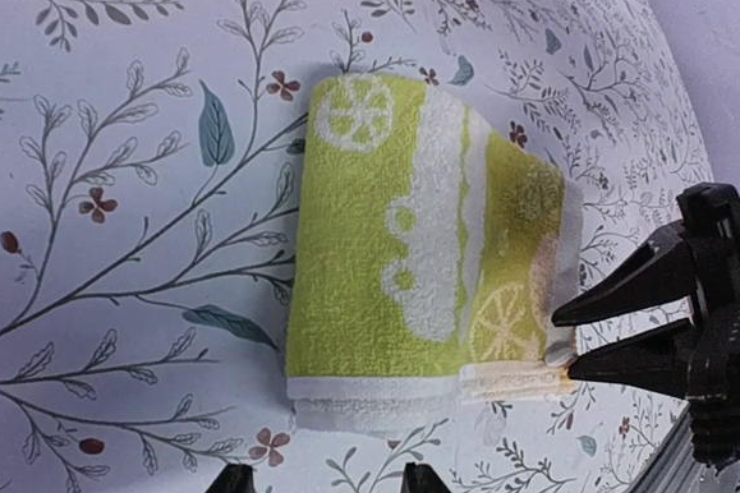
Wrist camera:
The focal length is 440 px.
I'm the arm. In my wrist camera, how far is the yellow-green towel @ (440, 234) above or below where I'm pointing?
A: 3.4 cm down B: 3.4 cm up
-> B
Where is the yellow-green towel @ (440, 234) left-right relative to the gripper fingers, and how far?
A: 3.8 cm left B: 3.8 cm right
-> B
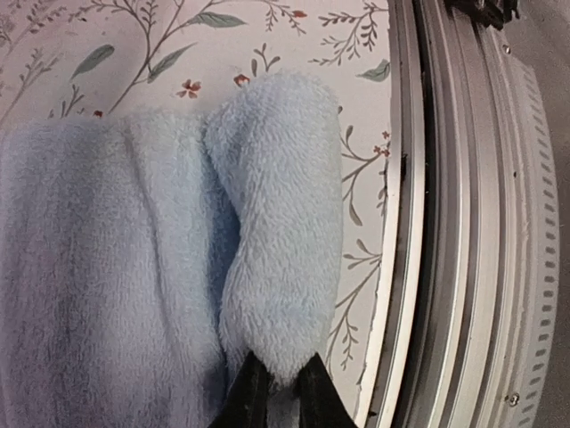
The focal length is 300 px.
I'm the arm. In my wrist camera, how far is the fluffy blue towel @ (171, 244) above or below where I'm pointing?
A: 3.2 cm up B: 3.2 cm down
-> A
Where is the fluffy blue towel @ (171, 244) left-right relative to the gripper fingers, and how far?
A: 4.0 cm left B: 4.0 cm right
-> A
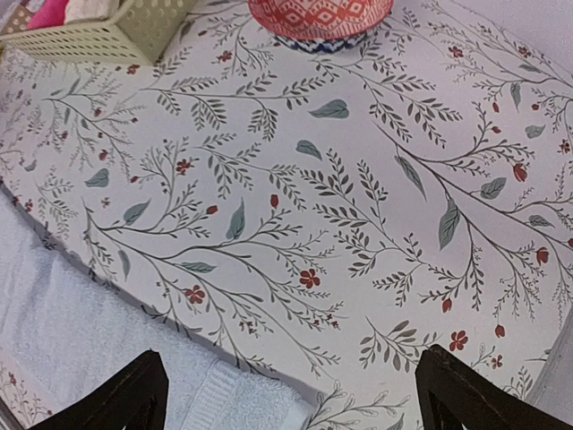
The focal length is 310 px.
I'm the arm. In my wrist camera, how far is the red patterned bowl @ (299, 20) above or below where I'm pointing?
A: 14.5 cm up B: 14.5 cm down
-> A
Where is the red patterned bowl @ (299, 20) left-right relative to the gripper fingers, and how far (centimeters)?
-> 1.0 cm right
